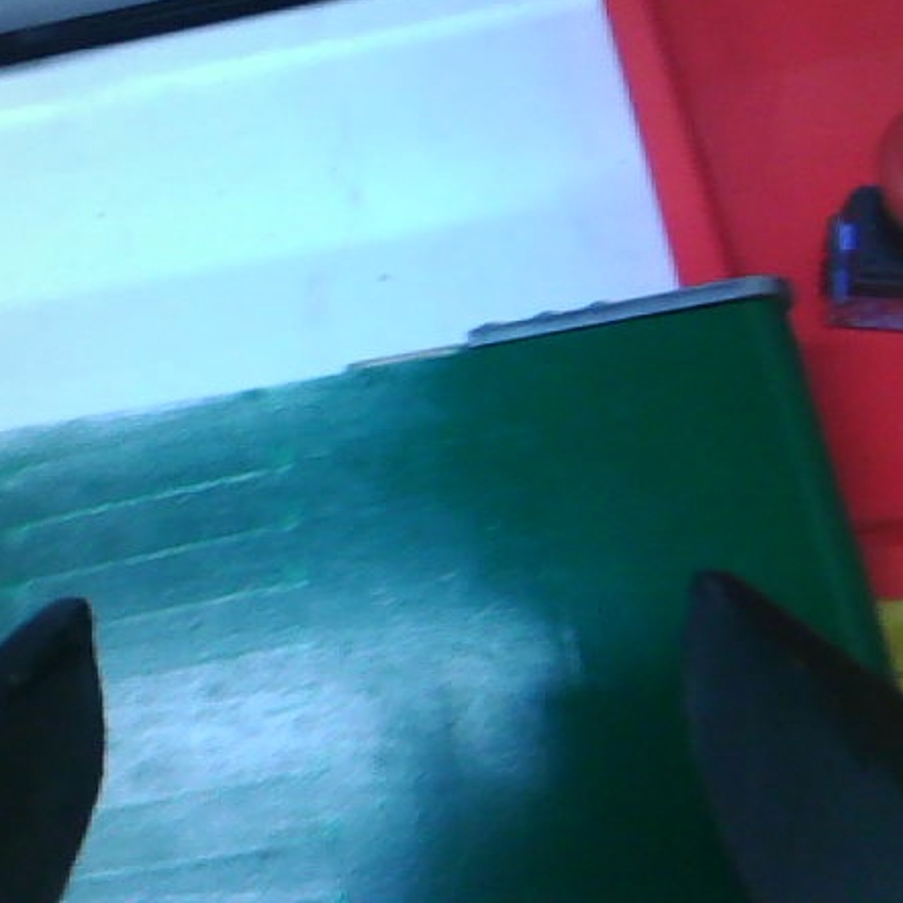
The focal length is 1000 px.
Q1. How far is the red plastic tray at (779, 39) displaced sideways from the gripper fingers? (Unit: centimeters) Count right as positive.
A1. +12.9

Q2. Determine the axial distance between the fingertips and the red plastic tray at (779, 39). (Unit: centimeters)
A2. 24.7

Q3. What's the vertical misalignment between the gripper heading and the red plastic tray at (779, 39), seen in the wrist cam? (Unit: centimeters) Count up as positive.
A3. +6.3

